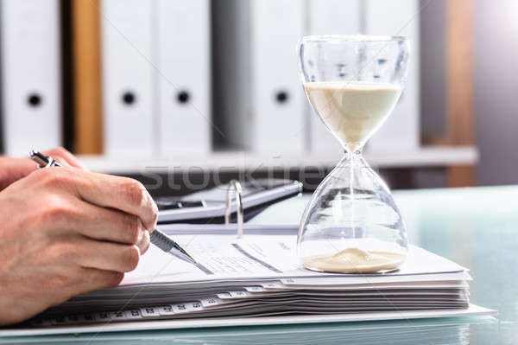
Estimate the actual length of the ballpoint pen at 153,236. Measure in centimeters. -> roughly 13.0 centimeters
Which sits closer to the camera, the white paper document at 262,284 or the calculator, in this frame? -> the white paper document
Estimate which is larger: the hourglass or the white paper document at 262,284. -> the white paper document
